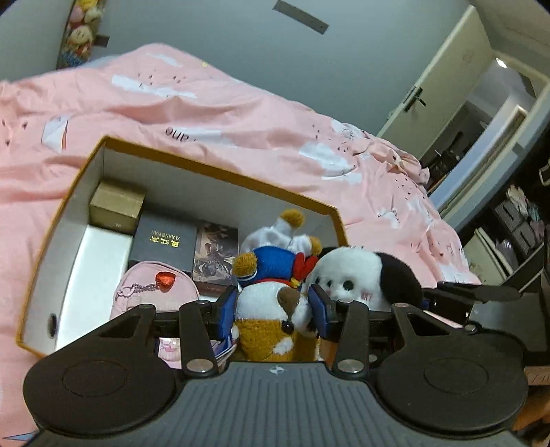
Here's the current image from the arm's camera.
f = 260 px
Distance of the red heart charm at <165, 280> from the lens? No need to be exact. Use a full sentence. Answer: As far as I can tell, the red heart charm at <165, 280> is 23 centimeters from the camera.
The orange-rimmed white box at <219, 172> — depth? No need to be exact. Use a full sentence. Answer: The orange-rimmed white box at <219, 172> is at a depth of 27 centimeters.
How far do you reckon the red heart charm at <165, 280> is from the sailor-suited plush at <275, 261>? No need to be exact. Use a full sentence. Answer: Taking depth into account, the red heart charm at <165, 280> and the sailor-suited plush at <275, 261> are 13 centimeters apart.
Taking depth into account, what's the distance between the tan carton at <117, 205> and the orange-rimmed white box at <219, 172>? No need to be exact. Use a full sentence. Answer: The tan carton at <117, 205> and the orange-rimmed white box at <219, 172> are 12 centimeters apart.
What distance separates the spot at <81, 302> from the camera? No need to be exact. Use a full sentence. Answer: Measured from the camera, the spot at <81, 302> is 18 centimeters away.
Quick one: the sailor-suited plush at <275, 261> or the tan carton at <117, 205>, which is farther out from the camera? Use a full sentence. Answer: Between the sailor-suited plush at <275, 261> and the tan carton at <117, 205>, the one that lies farther from the camera is the tan carton.
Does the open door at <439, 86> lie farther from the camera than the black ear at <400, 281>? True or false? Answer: True
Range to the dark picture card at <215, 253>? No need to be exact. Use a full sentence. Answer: Seen from the camera, the dark picture card at <215, 253> lies at a depth of 30 centimeters.
